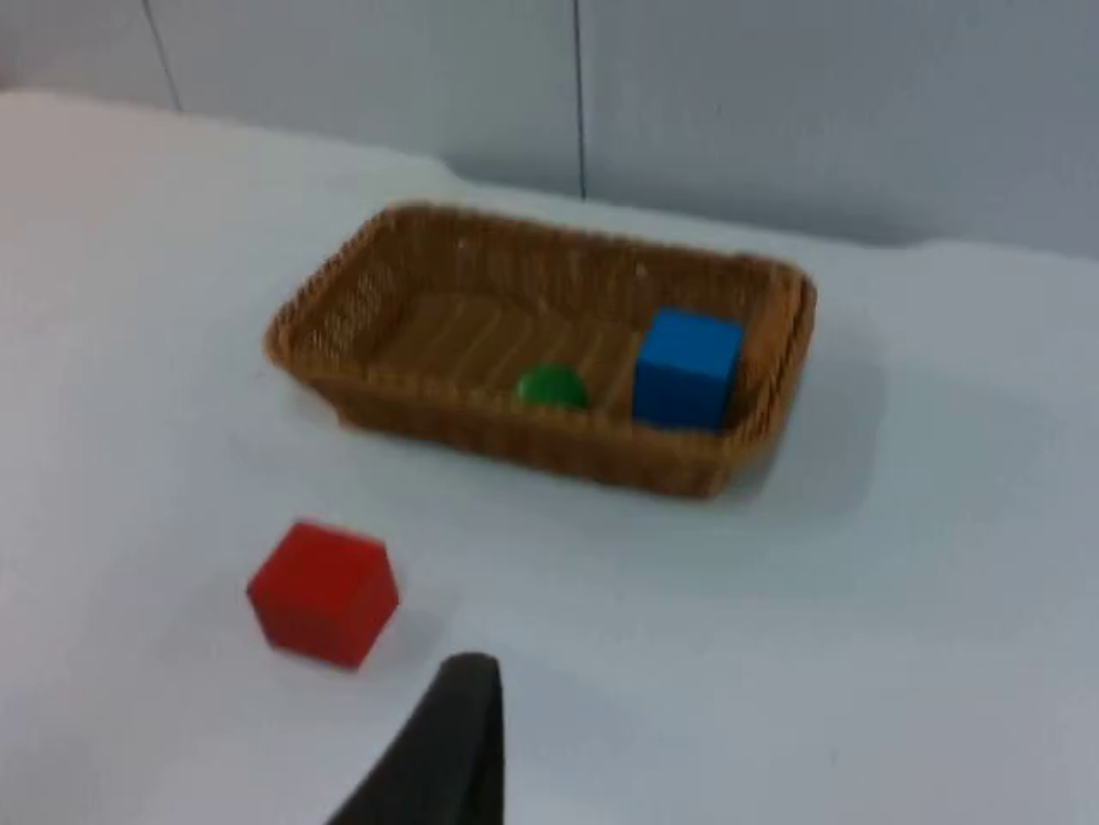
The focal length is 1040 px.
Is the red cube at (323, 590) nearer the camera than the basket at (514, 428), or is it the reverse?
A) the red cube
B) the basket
A

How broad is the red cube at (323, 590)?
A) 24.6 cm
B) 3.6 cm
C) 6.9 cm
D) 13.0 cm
C

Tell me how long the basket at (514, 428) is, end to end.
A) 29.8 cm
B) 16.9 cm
A

